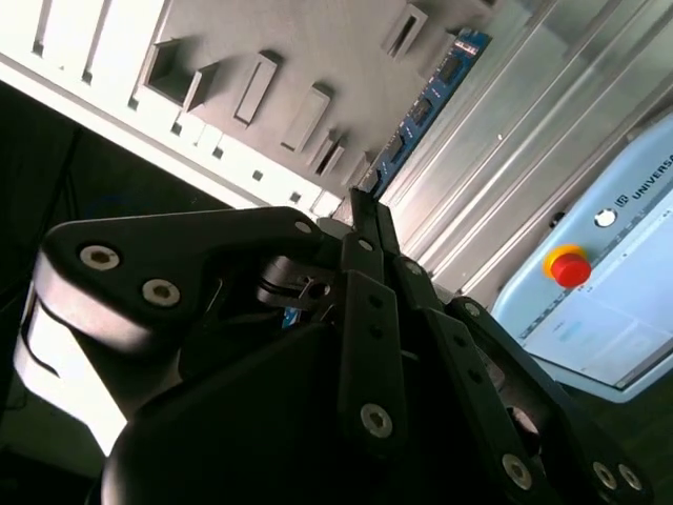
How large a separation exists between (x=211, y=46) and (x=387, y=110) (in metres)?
0.146

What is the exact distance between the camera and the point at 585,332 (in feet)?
1.361

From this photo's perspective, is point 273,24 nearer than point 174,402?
No

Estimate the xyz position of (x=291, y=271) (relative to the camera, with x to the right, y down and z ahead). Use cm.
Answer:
(-1.2, 0.6, 11.2)

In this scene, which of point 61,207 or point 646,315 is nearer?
point 646,315

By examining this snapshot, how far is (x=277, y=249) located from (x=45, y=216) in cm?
144.3

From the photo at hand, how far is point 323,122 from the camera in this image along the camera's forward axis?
1.134 feet

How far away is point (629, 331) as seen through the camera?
417mm

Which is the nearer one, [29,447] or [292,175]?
[292,175]

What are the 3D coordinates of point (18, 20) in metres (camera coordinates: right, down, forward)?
(-0.247, -0.178, 0.321)

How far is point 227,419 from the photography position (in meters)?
0.063

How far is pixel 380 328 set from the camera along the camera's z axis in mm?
90

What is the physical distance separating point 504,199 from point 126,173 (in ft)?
3.756

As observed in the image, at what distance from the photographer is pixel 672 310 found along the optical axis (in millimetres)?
408

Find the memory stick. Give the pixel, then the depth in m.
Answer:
[426, 105], 0.162 m

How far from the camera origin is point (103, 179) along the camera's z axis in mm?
1228

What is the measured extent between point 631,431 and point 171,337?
2339mm

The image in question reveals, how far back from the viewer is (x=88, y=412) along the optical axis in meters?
0.074
